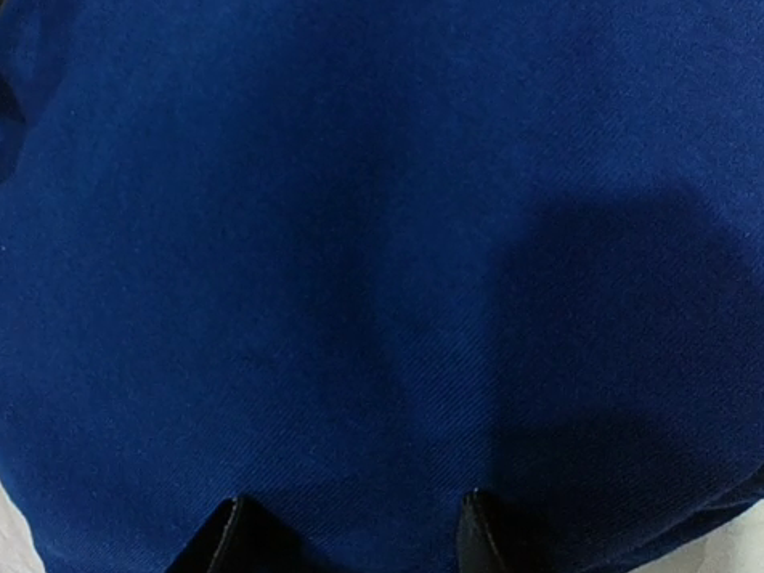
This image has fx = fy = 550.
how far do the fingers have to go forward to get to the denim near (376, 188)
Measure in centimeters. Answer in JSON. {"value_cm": 2.8}
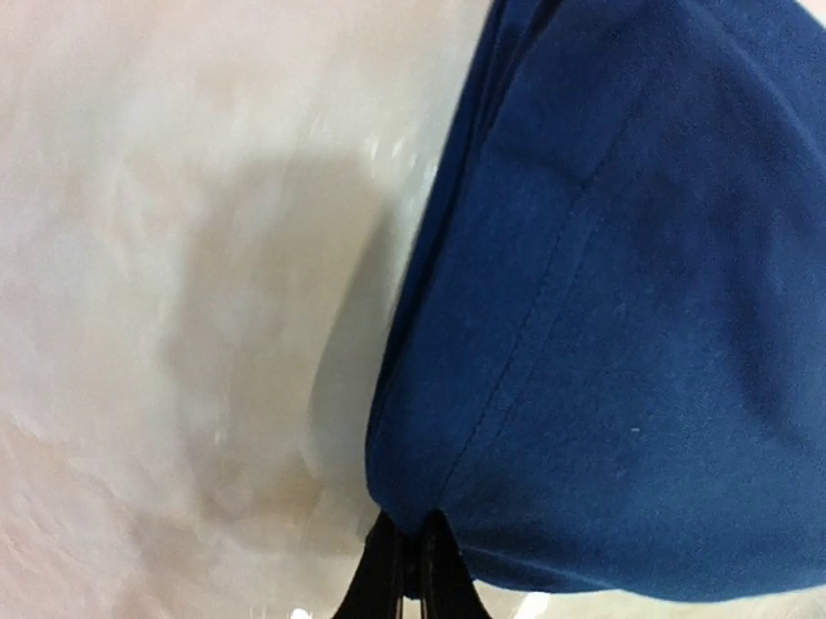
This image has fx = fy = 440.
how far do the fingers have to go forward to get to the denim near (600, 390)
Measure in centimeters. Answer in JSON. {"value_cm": 1.8}
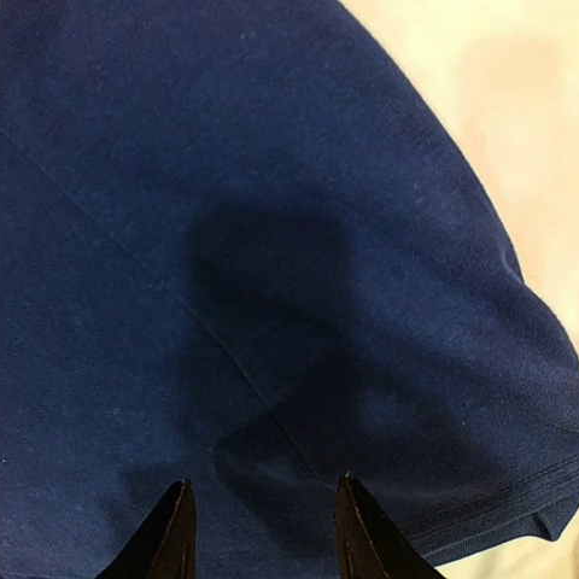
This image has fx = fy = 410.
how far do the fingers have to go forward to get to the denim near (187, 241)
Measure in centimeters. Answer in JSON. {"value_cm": 3.2}
